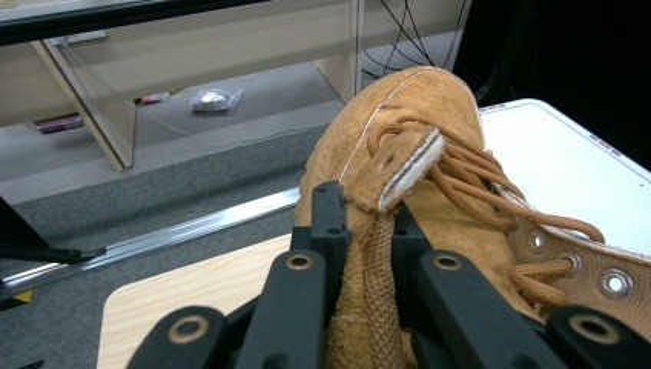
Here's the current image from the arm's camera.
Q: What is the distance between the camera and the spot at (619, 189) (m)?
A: 0.30
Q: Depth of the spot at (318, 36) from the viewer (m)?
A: 1.48
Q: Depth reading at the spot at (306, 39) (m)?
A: 1.47
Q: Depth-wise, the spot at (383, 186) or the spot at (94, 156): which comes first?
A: spot at (383, 186)
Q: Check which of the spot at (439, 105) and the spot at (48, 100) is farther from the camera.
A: spot at (48, 100)
